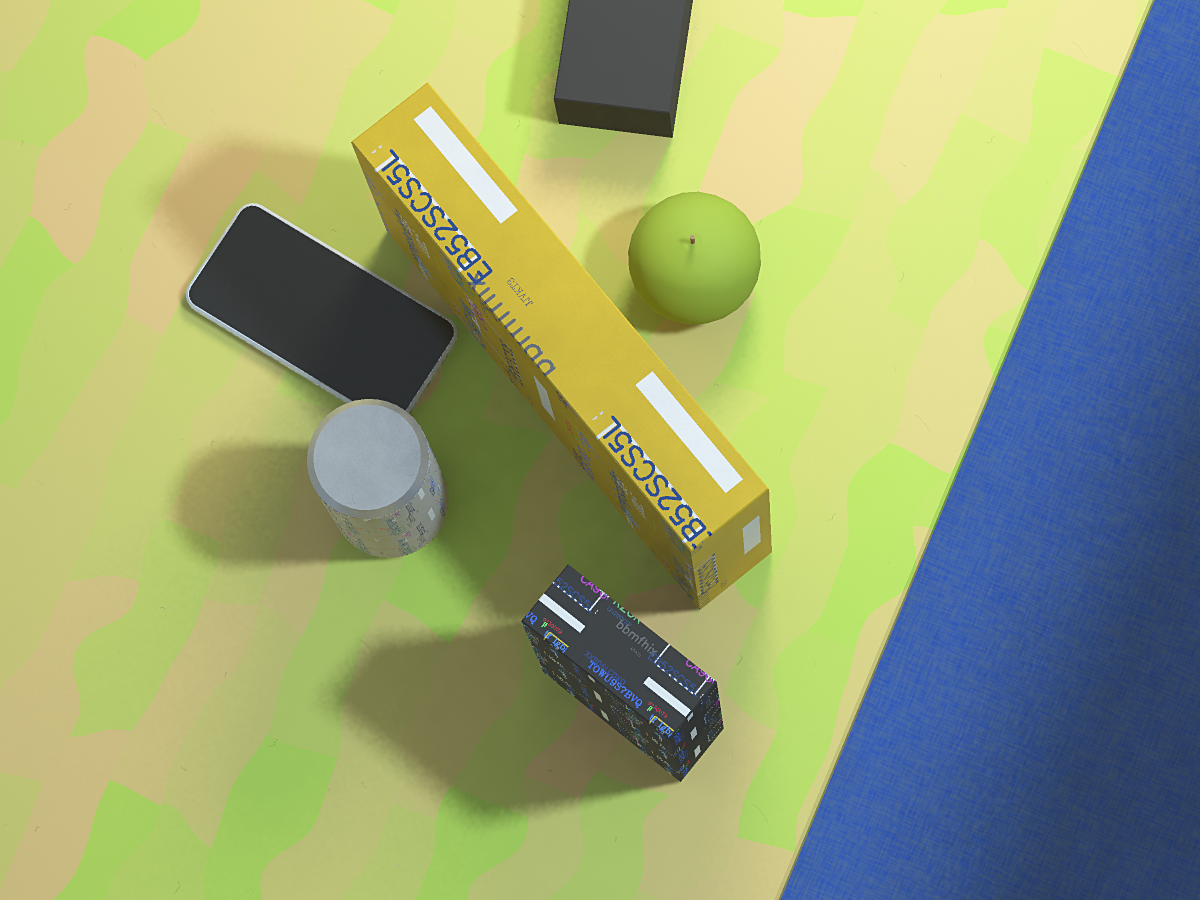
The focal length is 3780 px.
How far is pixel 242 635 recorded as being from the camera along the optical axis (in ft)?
7.004

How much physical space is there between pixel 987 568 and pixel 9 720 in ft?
3.372

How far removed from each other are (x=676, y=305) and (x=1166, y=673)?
3.053 ft

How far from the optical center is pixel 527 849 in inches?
82.70

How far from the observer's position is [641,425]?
6.450 ft

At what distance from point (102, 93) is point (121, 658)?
1.098ft

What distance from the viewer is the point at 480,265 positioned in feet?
6.525

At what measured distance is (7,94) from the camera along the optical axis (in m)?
2.211

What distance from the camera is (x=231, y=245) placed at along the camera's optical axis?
7.137 ft

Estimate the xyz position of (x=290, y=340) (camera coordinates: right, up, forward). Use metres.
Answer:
(-0.177, 0.063, 2.161)

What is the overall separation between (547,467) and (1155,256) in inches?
38.32

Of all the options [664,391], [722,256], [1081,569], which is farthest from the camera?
[1081,569]

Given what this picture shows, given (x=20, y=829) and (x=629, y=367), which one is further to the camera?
(x=20, y=829)

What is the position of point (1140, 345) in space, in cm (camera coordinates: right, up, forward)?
(42.5, 8.2, 296.9)

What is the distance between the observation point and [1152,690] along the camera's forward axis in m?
2.911

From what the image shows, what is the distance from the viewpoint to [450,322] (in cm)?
215.9

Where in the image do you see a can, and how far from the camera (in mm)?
(378, 478), 2025 mm
